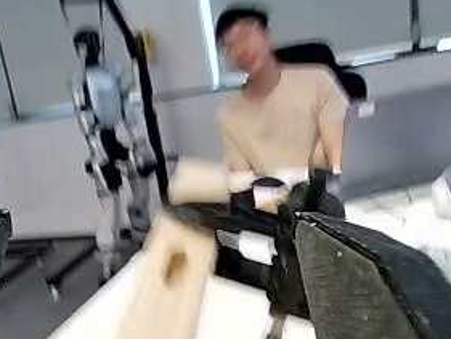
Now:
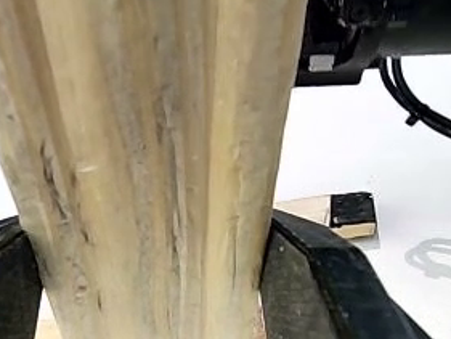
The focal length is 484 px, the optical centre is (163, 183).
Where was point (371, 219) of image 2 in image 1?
out of view
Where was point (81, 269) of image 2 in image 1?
out of view
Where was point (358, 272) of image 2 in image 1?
on the gripper
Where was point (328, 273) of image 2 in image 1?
on the gripper
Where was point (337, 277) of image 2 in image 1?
on the gripper
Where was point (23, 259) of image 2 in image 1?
on the gripper
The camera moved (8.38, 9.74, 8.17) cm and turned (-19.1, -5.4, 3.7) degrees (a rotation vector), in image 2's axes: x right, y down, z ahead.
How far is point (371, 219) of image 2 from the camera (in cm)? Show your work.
Match in image 1: out of view, so can't triangulate
Depth by eye ≈ 30.3 cm
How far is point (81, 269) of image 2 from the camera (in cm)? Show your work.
Match in image 1: out of view, so can't triangulate
Depth by eye ≈ 8.5 cm
